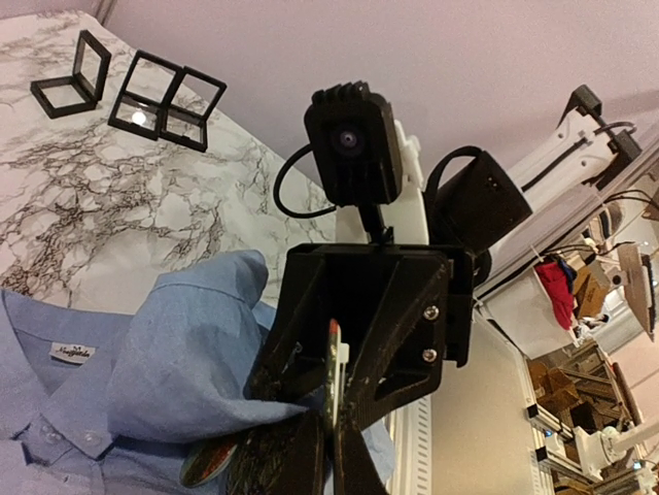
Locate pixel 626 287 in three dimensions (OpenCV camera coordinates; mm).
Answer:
(711, 104, 618)

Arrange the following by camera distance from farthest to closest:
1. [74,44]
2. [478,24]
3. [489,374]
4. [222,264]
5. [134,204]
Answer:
[489,374]
[478,24]
[74,44]
[134,204]
[222,264]

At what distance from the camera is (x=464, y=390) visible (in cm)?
52.4

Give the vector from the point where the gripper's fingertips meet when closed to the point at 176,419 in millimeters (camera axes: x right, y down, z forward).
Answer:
(-62, 20, 32)

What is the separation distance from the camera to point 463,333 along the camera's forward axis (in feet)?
0.544

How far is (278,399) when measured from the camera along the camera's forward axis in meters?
0.120

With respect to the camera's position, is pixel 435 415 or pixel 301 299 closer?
pixel 301 299

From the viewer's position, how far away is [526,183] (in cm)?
27.6

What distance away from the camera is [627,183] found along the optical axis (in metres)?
0.523

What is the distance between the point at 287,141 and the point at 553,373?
10.141 ft

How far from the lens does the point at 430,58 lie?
1.696ft

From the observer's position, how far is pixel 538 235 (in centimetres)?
64.4

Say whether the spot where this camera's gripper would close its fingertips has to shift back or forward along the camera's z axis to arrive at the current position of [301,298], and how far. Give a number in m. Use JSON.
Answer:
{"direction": "forward", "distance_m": 0.052}

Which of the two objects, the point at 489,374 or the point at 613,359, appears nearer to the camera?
the point at 489,374

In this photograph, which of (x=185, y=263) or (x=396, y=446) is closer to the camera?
(x=185, y=263)

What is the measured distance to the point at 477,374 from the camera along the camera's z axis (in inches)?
23.01

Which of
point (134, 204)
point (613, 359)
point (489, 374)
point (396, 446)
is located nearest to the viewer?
point (134, 204)

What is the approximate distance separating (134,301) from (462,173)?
0.271 metres

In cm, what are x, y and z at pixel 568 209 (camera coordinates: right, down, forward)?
(49.4, -6.8, 59.9)

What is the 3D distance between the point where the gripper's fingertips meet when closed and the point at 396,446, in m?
0.331

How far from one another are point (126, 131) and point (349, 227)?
33.9 centimetres

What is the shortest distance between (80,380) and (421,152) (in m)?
0.602

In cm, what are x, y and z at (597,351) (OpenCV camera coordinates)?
(249.3, 99.1, 246.3)

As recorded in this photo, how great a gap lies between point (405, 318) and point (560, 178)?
0.803ft

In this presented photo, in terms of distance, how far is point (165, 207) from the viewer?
344mm

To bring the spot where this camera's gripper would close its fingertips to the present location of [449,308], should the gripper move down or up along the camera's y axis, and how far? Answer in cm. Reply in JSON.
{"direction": "up", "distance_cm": 2.0}

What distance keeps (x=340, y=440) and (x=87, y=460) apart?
184 mm
